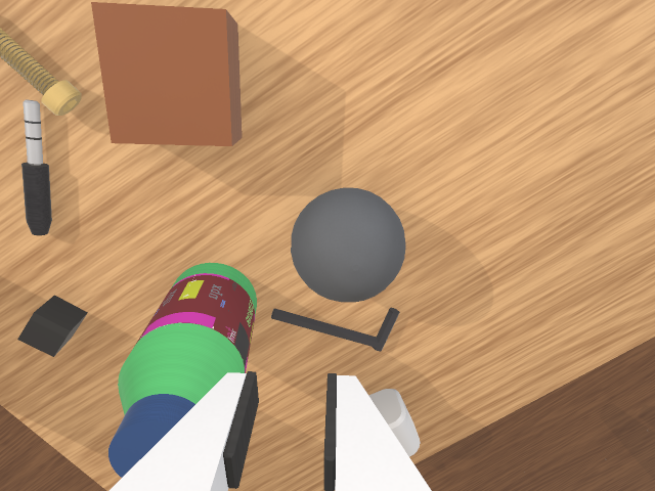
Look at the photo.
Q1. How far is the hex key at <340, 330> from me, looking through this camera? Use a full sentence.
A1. The camera is separated from the hex key at <340, 330> by 9.7 in.

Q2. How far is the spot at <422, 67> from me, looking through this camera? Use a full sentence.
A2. The camera is separated from the spot at <422, 67> by 8.1 in.

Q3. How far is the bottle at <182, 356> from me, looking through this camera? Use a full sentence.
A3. The camera is separated from the bottle at <182, 356> by 6.1 in.

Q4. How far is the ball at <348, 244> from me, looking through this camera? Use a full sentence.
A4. The camera is separated from the ball at <348, 244> by 6.9 in.

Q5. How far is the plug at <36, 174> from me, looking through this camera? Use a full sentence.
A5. The camera is separated from the plug at <36, 174> by 7.8 in.

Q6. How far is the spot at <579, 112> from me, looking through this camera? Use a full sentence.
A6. The camera is separated from the spot at <579, 112> by 8.6 in.

